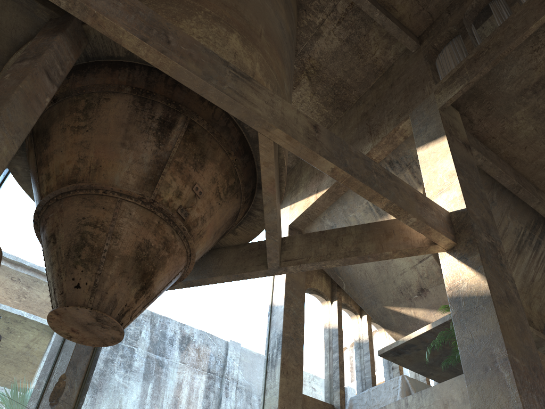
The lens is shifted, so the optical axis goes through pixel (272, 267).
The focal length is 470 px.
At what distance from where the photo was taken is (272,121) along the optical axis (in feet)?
17.7

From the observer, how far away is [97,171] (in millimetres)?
5234

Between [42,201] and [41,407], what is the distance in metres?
3.26

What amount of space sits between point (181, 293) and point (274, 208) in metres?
20.9

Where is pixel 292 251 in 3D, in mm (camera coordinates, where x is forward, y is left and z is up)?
(7476, -328, 267)

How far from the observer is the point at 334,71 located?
10.9 meters

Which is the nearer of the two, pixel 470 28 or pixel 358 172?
pixel 358 172

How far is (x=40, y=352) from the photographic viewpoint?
4257 cm

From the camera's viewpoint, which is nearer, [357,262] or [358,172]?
[358,172]

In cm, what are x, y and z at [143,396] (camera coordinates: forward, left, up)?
(4609, 1272, -1268)

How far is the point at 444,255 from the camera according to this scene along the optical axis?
680 centimetres

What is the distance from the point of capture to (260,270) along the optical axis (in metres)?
7.43

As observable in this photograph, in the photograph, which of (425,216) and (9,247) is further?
(9,247)

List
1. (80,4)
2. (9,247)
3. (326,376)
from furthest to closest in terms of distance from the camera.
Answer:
(326,376), (9,247), (80,4)

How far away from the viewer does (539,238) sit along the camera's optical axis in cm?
1105

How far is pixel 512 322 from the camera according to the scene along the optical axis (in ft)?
19.0

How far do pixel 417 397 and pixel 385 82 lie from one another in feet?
23.8

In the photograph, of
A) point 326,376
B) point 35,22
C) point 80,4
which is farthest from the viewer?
point 326,376

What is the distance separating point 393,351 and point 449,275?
3.88 metres

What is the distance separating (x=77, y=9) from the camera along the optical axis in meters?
4.49

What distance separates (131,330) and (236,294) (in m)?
22.7

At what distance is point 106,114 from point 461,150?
5741 mm

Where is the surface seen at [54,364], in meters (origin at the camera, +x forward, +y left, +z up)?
(7.30, 3.40, -1.51)
